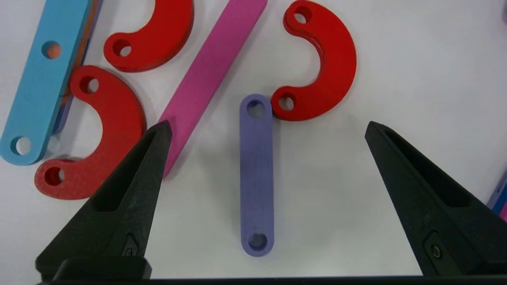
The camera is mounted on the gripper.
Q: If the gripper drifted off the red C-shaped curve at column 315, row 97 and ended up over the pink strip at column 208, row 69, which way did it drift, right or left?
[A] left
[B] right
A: [A]
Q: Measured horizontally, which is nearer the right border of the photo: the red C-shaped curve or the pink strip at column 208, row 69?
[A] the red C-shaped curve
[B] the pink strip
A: [A]
